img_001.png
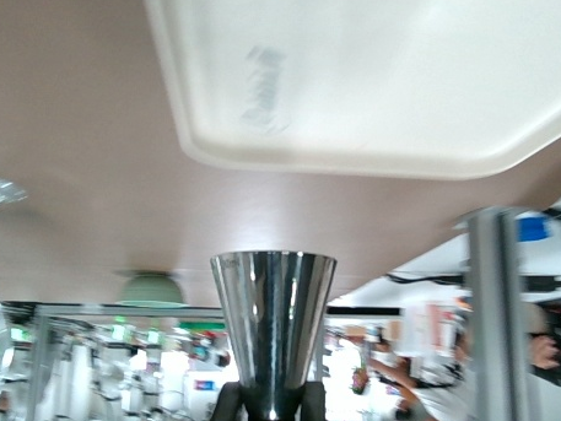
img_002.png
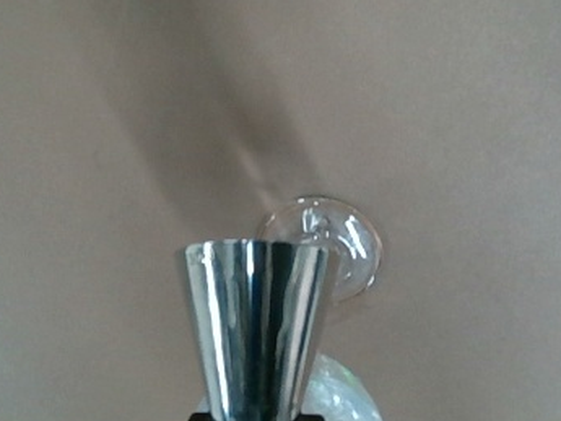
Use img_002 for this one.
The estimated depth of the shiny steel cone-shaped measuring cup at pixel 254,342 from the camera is 13.8 centimeters.
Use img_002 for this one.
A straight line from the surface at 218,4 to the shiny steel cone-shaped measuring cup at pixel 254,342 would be 19.2 centimeters long.
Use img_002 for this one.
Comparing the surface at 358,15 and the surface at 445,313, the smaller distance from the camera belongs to the surface at 358,15.
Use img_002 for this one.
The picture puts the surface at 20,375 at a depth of 43.0 centimeters.
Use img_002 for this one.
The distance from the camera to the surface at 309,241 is 33.9 centimeters.
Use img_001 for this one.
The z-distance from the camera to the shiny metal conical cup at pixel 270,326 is 13.6 centimeters.
